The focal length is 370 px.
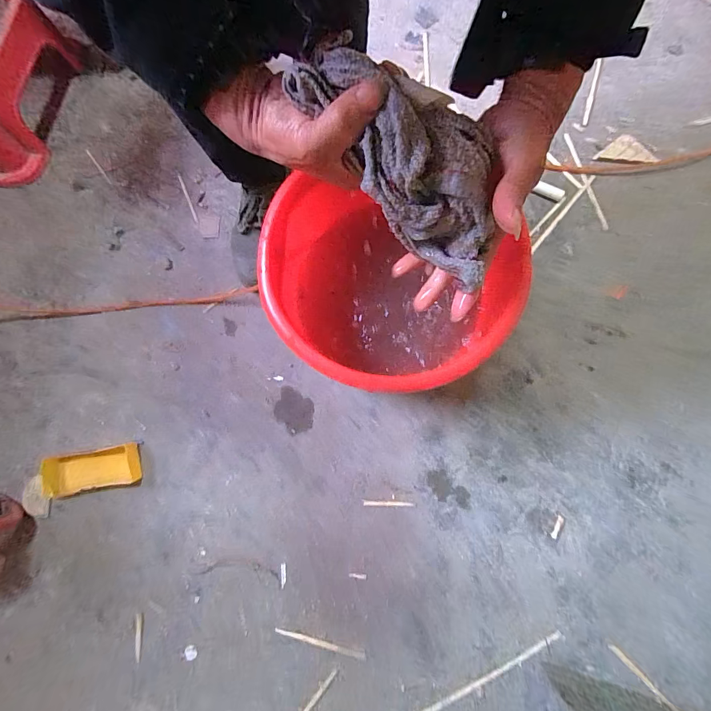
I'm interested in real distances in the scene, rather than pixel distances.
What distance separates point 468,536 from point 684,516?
0.358 m

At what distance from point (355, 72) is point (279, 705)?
0.795 meters

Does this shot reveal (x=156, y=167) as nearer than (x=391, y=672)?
No

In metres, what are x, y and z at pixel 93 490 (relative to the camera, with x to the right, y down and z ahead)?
(-0.443, 0.227, 0.621)

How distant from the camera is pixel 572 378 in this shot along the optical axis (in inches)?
26.19

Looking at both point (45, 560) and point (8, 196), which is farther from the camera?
point (8, 196)

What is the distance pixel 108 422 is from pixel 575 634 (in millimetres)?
849

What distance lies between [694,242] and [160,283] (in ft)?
3.474

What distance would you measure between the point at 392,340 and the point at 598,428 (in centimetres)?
42.9

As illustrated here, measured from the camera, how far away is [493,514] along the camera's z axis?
61.1 cm

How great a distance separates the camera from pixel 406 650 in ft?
1.872

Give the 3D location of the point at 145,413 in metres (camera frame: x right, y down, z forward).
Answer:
(-0.377, 0.104, 0.660)

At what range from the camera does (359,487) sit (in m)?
0.626

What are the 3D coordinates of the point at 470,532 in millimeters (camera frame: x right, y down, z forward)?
(190, 292, 606)

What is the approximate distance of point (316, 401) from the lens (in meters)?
0.661

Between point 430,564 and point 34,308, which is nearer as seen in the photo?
point 430,564

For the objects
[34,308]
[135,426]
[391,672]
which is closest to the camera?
[391,672]

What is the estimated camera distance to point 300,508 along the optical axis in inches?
24.43

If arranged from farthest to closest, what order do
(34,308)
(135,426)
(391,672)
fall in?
(34,308) > (135,426) > (391,672)

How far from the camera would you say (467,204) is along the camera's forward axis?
0.857 feet

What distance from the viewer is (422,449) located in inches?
25.14

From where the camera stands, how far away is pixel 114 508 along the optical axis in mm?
631

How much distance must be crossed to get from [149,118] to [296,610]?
103.7 cm
